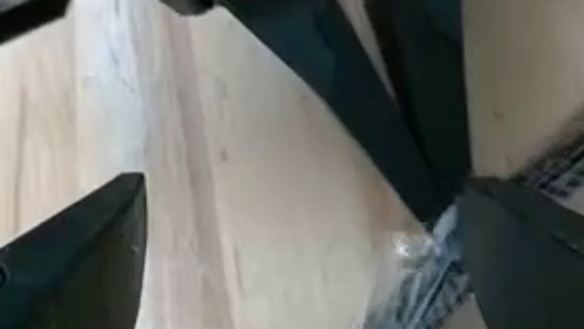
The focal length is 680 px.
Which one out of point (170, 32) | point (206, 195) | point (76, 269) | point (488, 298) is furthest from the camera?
point (170, 32)

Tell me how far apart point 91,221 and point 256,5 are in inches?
2.27

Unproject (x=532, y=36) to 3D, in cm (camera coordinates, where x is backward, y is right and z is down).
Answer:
(-14.5, 5.0, -2.7)

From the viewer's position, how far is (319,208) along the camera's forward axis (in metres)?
0.156

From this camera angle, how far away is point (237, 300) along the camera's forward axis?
159 mm

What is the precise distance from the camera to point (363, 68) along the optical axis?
13.1 cm

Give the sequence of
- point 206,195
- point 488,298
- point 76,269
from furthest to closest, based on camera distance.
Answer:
point 206,195 > point 488,298 > point 76,269

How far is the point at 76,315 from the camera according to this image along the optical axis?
2.93 inches

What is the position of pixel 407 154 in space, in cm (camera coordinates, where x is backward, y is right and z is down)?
(-13.5, 2.2, -0.2)

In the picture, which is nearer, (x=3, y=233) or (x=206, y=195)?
(x=206, y=195)

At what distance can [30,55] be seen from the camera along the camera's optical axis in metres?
0.231

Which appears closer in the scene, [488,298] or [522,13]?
[488,298]

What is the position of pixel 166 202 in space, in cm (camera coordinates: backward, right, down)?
(-17.8, -3.3, 1.0)

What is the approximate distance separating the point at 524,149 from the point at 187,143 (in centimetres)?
8.5

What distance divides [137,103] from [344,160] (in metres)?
0.071

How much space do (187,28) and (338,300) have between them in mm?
92

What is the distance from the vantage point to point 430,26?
0.134 metres

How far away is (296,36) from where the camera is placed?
0.422 ft

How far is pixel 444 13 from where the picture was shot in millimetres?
134

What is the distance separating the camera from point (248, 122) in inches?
6.84

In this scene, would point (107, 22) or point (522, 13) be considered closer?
point (522, 13)
